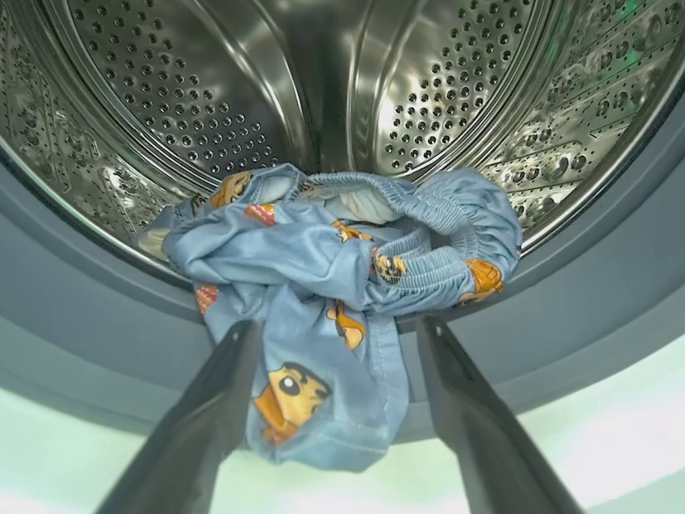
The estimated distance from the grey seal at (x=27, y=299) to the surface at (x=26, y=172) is 5.5 cm.
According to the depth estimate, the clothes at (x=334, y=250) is 17.7 cm from the camera.
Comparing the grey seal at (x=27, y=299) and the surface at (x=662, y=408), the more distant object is the surface at (x=662, y=408).
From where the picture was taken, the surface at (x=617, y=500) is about 19.3 cm away.
